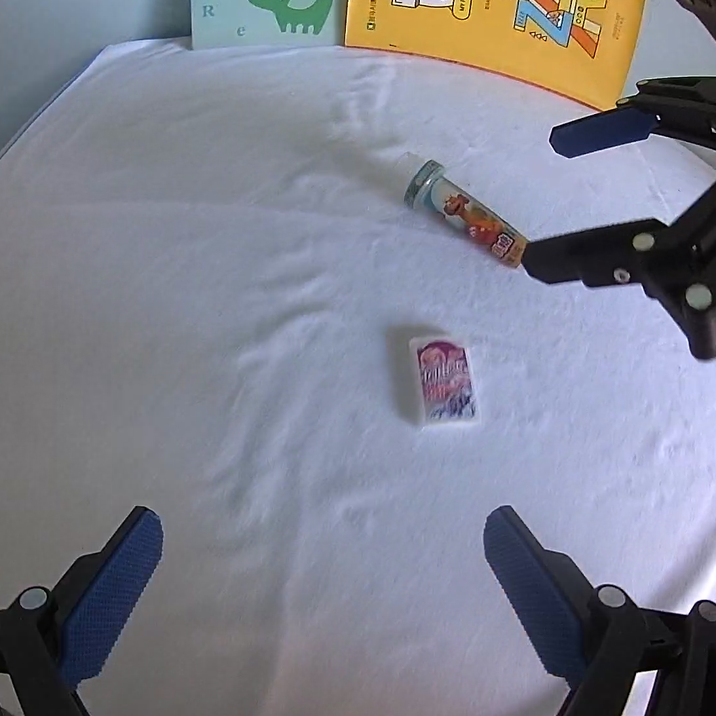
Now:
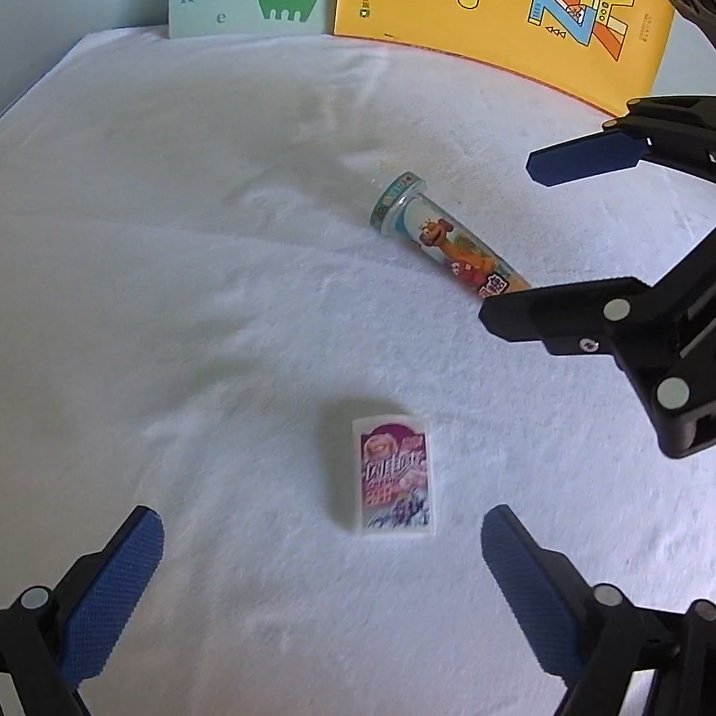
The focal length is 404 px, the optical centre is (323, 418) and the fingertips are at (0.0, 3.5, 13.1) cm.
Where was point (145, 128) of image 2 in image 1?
[192, 126]
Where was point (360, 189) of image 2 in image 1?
[392, 175]
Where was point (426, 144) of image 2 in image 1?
[438, 138]
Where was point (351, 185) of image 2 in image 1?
[383, 171]
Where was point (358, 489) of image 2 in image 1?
[419, 390]
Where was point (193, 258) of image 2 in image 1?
[263, 227]
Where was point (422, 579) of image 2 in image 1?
[475, 463]
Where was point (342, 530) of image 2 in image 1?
[409, 423]
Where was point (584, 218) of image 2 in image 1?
[570, 193]
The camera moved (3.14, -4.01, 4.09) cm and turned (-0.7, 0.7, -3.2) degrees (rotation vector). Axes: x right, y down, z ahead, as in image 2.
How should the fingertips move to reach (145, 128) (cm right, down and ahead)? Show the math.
Match in image 1: (192, 126)
Lens distortion: too large to triangulate
Estimated depth ≈ 19.5 cm
Right of the camera ≈ -11.7 cm
Down from the camera ≈ -19.0 cm
From the fingertips = (right, down, depth) - fingertips = (-11.7, -19.0, 19.5) - (0.0, 3.5, 13.1) = (-11.7, -22.5, 6.4) cm
Is that point where the fingertips would close? no
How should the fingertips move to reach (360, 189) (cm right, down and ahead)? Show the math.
Match in image 1: (392, 175)
Lens distortion: too large to triangulate
Estimated depth ≈ 18.2 cm
Right of the camera ≈ 1.9 cm
Down from the camera ≈ -11.7 cm
From the fingertips = (right, down, depth) - fingertips = (1.9, -11.7, 18.2) - (0.0, 3.5, 13.1) = (1.9, -15.2, 5.1) cm
Is that point where the fingertips would close? no
